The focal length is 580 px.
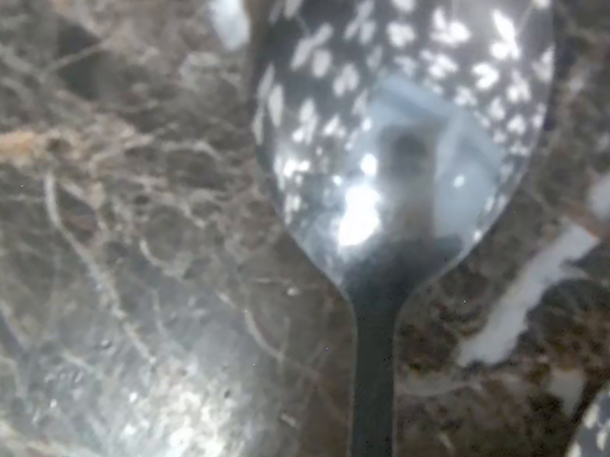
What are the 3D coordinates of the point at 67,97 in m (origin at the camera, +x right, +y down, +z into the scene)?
(-0.034, -0.017, 0.089)

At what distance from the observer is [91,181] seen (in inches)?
3.54

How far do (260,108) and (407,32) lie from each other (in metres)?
0.02

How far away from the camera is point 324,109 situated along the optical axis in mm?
77

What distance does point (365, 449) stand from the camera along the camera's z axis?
85mm

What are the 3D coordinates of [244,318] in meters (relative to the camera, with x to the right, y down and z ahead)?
(-0.009, 0.013, 0.090)

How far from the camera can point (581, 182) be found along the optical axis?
3.12 inches

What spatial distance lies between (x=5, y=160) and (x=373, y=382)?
2.47 inches

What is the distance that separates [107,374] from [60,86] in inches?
1.63

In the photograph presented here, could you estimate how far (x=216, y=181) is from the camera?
0.09m

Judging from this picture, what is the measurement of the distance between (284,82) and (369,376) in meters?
0.04

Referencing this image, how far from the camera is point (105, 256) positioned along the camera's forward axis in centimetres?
9.1

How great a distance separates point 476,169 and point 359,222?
0.66 inches

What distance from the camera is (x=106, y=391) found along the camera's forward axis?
0.10 m

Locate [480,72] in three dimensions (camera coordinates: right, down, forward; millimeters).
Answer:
(23, -18, 73)

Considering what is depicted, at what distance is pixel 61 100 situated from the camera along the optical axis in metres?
0.09

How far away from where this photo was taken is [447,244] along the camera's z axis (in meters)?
0.08
